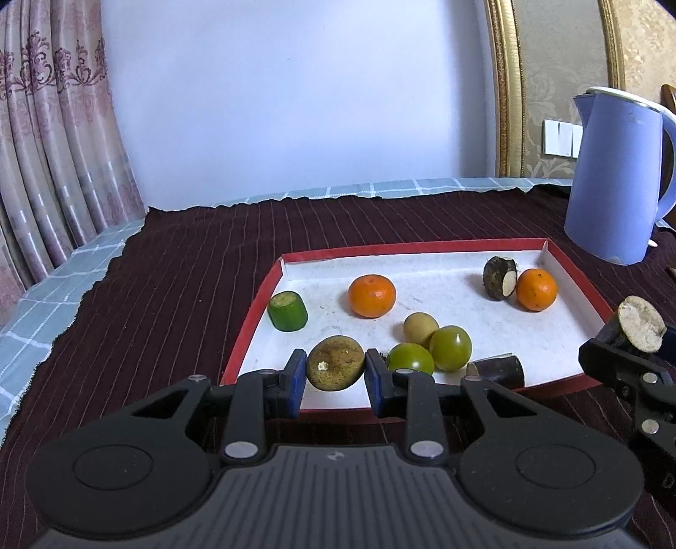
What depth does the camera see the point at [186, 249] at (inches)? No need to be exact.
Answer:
The camera is 19 in from the point at [186, 249].
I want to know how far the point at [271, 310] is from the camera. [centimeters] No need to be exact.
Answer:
That's 28 cm.
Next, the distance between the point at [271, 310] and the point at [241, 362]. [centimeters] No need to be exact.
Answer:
My estimate is 6 cm.
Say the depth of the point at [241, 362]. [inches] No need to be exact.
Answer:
Its depth is about 9 in.
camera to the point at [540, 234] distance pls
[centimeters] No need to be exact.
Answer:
Somewhere near 39 cm.
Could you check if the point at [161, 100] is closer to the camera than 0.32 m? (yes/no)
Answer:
no
